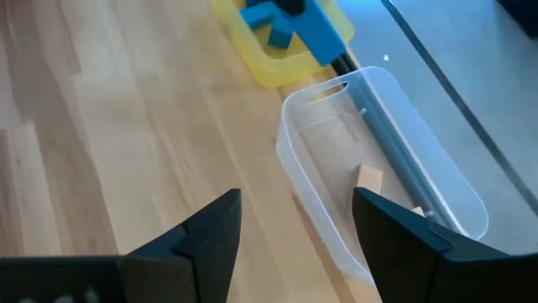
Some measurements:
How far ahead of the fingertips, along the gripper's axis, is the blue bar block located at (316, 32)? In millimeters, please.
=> 211 mm
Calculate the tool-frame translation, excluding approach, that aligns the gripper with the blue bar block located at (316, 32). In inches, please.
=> right: 1.3 in, up: 2.9 in
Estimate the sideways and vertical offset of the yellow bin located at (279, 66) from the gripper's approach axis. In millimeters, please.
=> left: 5 mm, up: 37 mm
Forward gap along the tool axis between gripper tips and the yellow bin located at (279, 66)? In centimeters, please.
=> 23.9 cm
